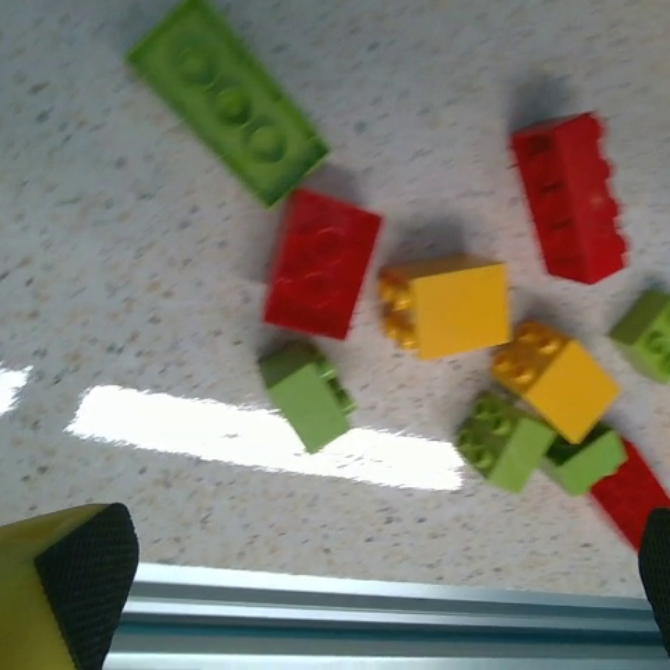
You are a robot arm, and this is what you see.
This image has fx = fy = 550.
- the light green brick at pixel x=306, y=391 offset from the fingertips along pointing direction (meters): 0.093
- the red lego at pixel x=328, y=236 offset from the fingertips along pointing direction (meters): 0.116
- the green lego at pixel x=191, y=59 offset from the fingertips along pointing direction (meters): 0.125
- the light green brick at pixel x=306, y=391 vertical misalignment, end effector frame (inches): down by 1.2
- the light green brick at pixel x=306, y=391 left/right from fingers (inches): left by 1.1
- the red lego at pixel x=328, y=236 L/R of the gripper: left
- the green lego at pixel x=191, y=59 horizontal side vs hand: left
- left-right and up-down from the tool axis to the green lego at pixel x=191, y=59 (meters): left by 0.064 / up by 0.073
